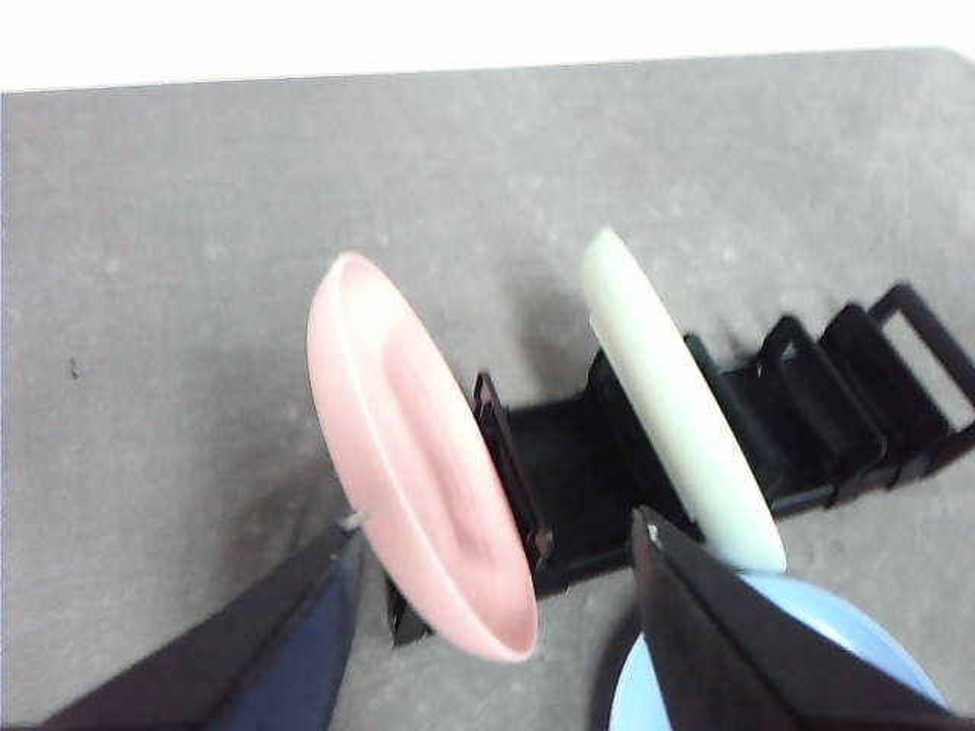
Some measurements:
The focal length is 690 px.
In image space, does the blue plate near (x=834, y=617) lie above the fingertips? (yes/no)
No.
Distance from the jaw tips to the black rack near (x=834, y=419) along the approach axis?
314 millimetres from the fingertips.
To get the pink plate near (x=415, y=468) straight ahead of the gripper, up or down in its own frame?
In the gripper's frame, the vertical direction toward the pink plate near (x=415, y=468) is down.
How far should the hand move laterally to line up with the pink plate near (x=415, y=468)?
Maybe 46 millimetres to the left.
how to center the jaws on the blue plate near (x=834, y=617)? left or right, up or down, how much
That's 191 millimetres to the right and 204 millimetres down.
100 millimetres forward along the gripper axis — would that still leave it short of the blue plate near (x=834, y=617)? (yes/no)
Yes
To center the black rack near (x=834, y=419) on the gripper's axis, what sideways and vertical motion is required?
The in-plane displacement from the gripper axis to the black rack near (x=834, y=419) amounts to 221 millimetres to the right and 123 millimetres down.
